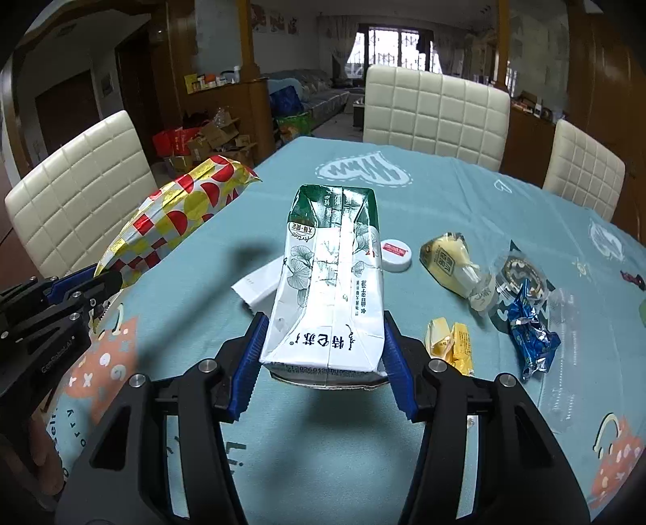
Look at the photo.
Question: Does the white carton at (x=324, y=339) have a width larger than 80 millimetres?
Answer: No.

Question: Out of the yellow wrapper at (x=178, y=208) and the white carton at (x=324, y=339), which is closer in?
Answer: The white carton.

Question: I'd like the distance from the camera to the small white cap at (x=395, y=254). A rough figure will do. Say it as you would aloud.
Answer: Two hundred fifty-two millimetres.

